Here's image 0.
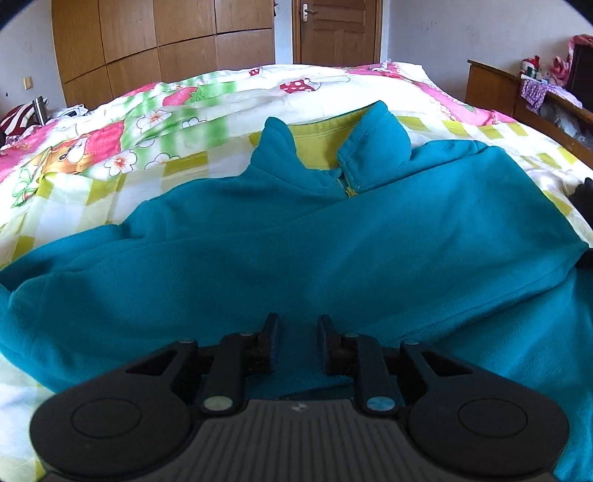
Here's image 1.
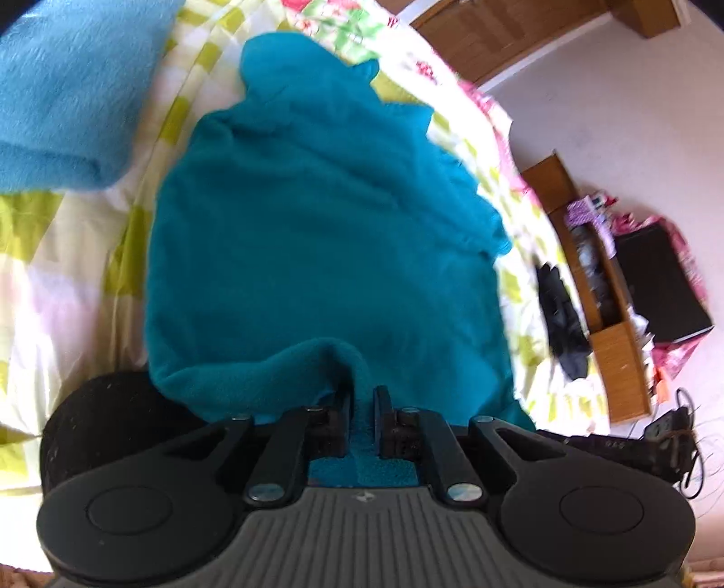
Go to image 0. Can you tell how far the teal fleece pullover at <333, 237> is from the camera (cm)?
17.6 cm
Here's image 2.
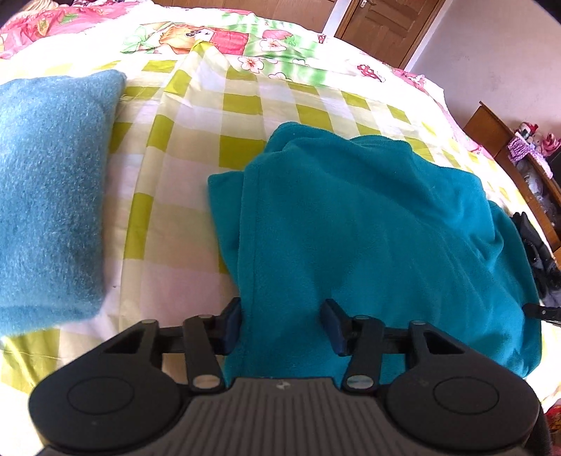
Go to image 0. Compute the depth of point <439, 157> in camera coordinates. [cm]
22.8 cm
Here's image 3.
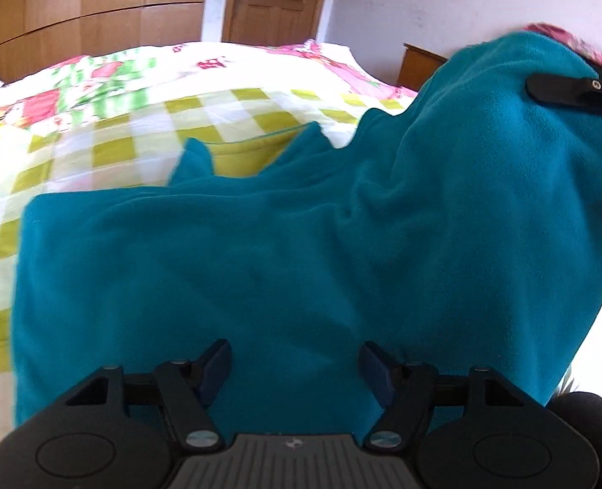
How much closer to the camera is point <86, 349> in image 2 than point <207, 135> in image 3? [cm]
25.7 cm
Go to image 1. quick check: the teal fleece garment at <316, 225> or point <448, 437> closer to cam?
point <448, 437>
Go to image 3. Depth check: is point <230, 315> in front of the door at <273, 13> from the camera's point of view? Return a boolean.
true
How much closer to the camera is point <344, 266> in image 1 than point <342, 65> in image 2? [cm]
24.8 cm
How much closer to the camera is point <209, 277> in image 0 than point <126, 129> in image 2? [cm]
7.1 cm
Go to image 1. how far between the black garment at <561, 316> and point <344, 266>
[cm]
53.0 cm
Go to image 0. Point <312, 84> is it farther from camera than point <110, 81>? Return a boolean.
false
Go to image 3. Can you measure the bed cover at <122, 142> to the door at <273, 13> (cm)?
270.1 cm
